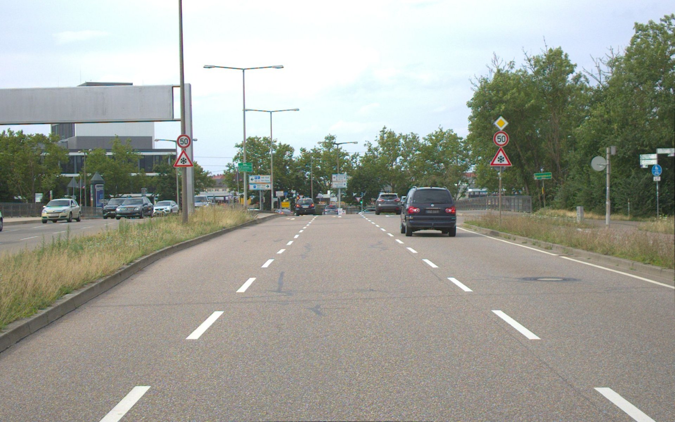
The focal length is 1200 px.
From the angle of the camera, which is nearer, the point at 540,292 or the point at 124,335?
the point at 124,335

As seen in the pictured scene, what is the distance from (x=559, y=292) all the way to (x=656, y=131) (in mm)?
48908

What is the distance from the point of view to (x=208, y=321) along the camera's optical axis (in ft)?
46.4

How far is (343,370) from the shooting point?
33.7ft

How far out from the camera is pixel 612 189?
66000mm

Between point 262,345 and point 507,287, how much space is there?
8.07 metres

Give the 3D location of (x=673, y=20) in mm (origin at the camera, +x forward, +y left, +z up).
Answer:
(64797, -18218, 9935)

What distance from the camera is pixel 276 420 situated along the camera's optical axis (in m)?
8.12

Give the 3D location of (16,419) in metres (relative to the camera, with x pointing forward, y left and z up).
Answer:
(8.04, 2.13, -1.41)

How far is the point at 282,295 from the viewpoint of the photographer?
1786 centimetres

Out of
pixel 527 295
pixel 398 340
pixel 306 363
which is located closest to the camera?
pixel 306 363

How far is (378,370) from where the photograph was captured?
33.9 ft

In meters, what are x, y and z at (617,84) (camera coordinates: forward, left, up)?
(72.18, -16.90, 7.25)

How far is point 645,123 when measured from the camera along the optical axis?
68895 millimetres

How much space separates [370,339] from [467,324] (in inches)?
75.0

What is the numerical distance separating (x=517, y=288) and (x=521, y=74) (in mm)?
56466

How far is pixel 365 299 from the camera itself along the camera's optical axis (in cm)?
1715

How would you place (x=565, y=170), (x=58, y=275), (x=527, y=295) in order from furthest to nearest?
1. (x=565, y=170)
2. (x=527, y=295)
3. (x=58, y=275)

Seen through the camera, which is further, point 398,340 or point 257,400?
point 398,340

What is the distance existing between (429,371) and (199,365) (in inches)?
79.2

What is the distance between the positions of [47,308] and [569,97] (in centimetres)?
6641

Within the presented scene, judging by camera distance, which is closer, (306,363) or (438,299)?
(306,363)

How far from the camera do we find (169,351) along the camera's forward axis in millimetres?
11458
